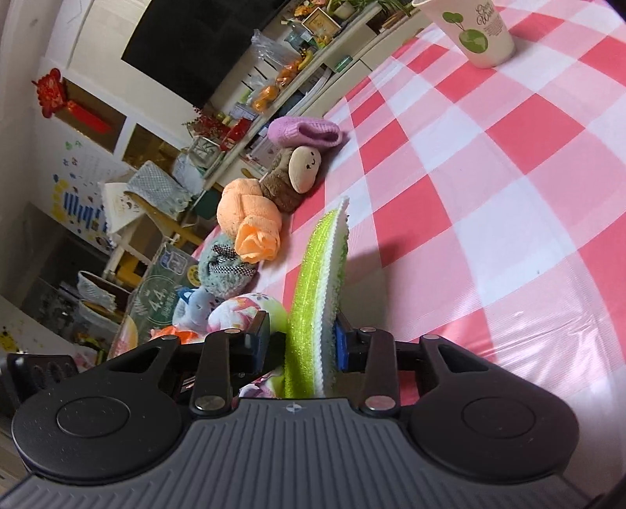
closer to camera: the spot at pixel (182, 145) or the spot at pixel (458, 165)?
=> the spot at pixel (458, 165)
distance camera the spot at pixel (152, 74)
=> 1.36 m
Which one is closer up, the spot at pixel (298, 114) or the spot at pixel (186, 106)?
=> the spot at pixel (298, 114)
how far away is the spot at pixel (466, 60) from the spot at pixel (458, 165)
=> 0.15 m
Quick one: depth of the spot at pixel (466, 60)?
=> 0.20 m
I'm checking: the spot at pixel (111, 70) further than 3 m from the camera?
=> no
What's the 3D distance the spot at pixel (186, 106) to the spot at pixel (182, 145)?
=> 0.29 m
